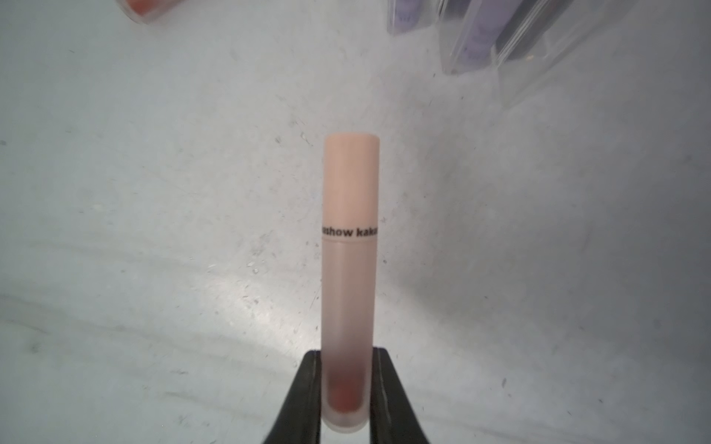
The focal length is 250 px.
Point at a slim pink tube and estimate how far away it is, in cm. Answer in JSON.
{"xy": [351, 153], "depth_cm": 7.3}
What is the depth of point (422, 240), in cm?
14.7
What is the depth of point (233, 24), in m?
0.162
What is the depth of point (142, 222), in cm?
17.5
